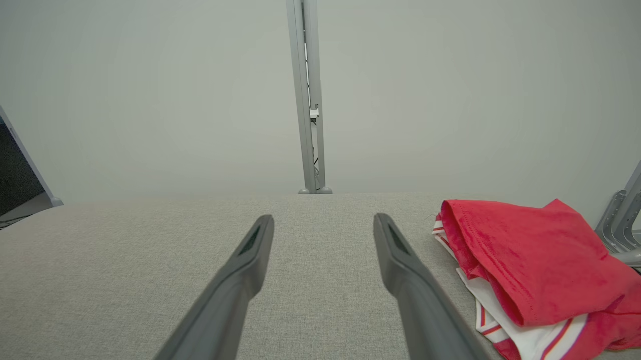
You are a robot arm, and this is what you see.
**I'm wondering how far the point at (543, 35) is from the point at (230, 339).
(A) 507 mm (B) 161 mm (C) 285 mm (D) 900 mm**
D

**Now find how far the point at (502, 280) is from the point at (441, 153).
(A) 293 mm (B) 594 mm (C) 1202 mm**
B

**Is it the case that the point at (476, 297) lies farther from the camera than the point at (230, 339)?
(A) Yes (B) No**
A

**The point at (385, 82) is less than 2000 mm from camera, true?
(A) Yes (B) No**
A

